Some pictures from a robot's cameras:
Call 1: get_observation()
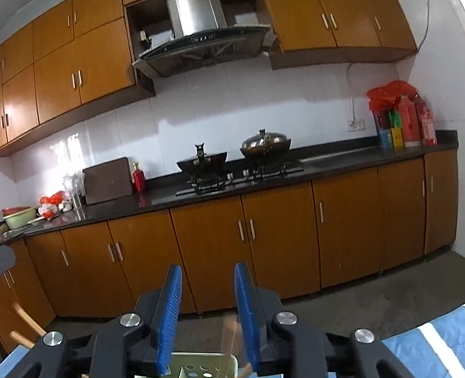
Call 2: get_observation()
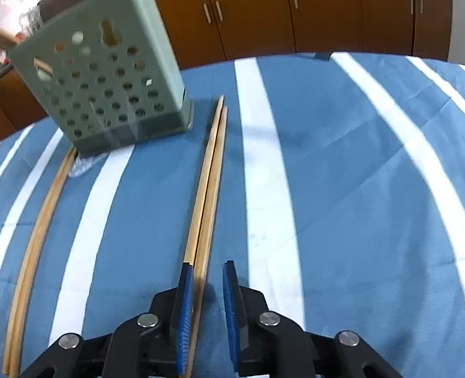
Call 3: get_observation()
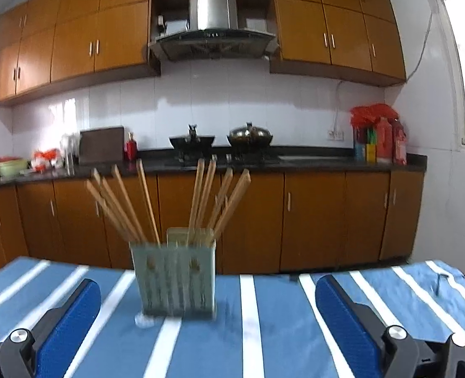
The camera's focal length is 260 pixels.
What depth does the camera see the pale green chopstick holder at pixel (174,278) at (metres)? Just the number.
0.38

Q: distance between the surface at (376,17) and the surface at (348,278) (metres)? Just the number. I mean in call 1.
1.78

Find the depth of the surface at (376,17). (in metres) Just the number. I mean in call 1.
1.32

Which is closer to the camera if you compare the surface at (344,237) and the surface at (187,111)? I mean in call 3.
surface at (344,237)

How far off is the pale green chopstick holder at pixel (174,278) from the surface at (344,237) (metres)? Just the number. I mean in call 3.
1.53

